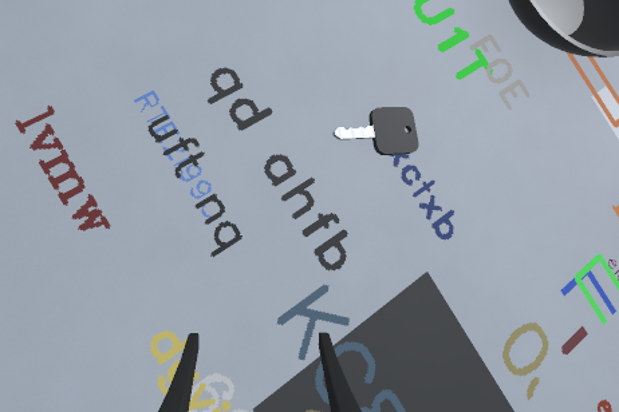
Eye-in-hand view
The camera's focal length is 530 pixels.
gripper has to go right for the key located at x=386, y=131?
yes
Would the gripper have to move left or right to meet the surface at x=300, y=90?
Easy: right.
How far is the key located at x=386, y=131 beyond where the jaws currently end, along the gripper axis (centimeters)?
Approx. 12.8 cm.
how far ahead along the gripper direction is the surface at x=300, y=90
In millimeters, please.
Estimated 127 mm.
